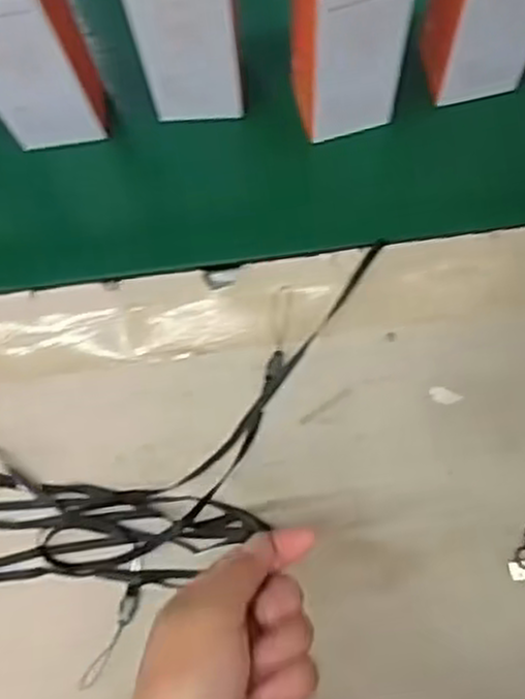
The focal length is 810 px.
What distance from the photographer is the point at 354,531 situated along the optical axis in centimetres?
55.7

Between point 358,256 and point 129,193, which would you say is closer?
point 358,256

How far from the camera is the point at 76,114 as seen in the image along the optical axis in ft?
1.879

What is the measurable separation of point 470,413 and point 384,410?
6.0 centimetres

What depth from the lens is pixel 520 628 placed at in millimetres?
531

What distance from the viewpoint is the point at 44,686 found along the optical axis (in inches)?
20.88

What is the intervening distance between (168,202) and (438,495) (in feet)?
1.078

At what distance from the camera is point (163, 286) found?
0.578m

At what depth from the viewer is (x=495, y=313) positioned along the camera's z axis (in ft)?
1.862

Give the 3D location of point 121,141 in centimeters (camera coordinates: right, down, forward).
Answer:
(-11.0, -16.4, 63.6)

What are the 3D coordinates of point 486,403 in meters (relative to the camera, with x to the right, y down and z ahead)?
(0.158, 0.037, 0.564)

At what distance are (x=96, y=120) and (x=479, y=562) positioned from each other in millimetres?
414

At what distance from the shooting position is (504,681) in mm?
525

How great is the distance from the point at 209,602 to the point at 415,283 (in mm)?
292

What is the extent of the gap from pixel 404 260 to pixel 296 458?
15.9 centimetres

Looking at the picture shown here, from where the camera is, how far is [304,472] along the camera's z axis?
1.835ft

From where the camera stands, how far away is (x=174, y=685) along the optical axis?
338 mm

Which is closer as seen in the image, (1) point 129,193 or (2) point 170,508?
(2) point 170,508

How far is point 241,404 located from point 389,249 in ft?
0.498

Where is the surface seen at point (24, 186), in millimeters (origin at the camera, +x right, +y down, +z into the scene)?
(-193, -134, 662)
